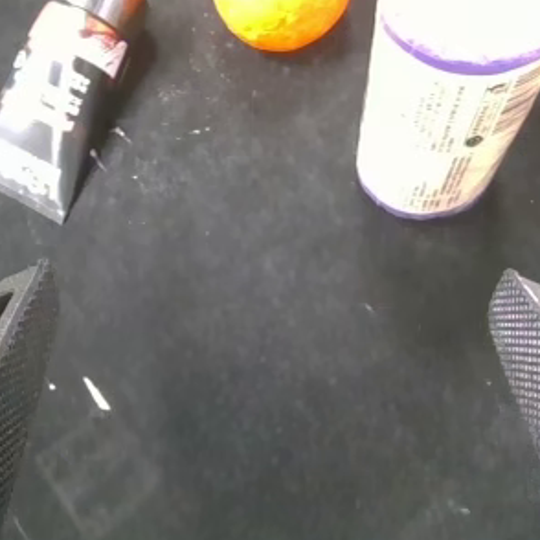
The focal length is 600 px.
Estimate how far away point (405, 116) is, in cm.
22.0
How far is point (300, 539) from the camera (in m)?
0.25
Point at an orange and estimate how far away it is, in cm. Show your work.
Location: (280, 13)
Edge pixels: (221, 15), (340, 15)
Span in the image = 340 - 221 = 119 px
True span ≈ 6.0 cm
Distance from the camera = focal length × true span / span in the image = 600 × 6.0 / 119 = 30.3 cm
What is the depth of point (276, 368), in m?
0.28
